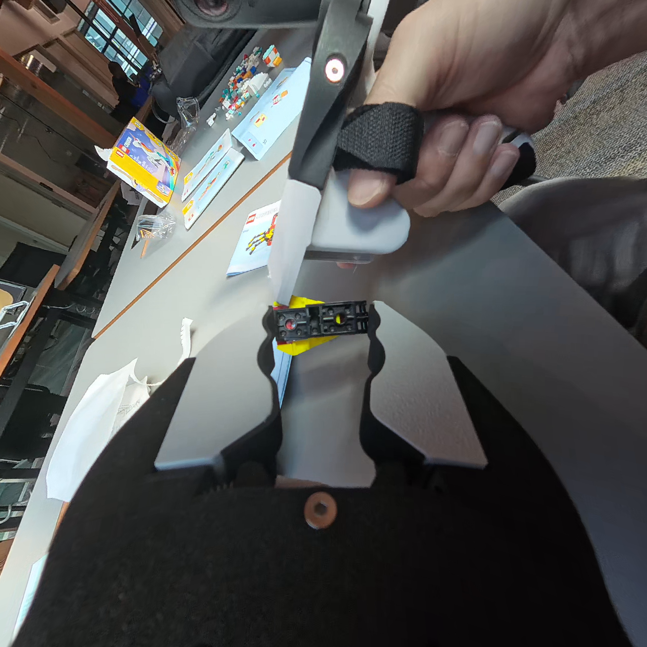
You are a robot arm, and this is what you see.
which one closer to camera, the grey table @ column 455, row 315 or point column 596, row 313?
Point column 596, row 313
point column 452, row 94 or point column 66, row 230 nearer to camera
Point column 452, row 94
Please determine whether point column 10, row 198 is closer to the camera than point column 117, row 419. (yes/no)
No
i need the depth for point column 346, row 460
About 6.5 in
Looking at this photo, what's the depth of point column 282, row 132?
About 17.5 in
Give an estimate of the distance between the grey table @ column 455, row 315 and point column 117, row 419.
About 14.5 in
